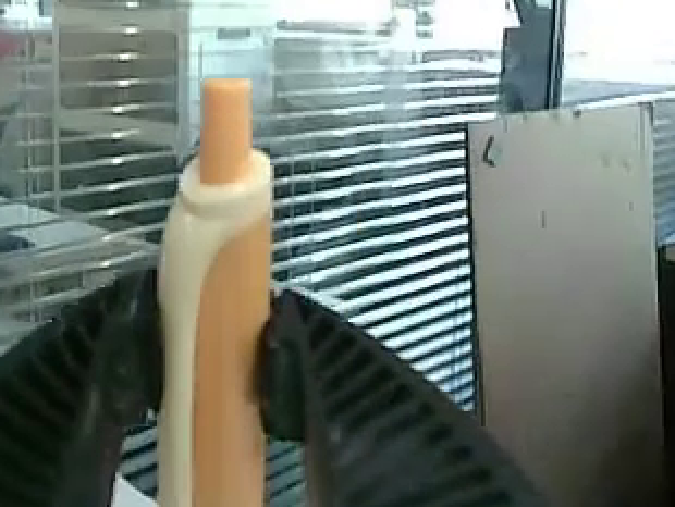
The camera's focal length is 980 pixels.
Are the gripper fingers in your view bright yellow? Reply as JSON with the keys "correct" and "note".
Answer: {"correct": false, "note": "The gripper fingers are black, not bright yellow."}
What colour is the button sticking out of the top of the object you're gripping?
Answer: Orange
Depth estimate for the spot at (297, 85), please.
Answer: About 95.6 cm.
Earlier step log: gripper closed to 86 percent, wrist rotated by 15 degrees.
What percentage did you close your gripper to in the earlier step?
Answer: I closed the gripper to 86 percent.
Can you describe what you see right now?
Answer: Two ribbed gripper fingers are holding an upright pen in front of window blinds, with a flat, pale panel standing to the right.
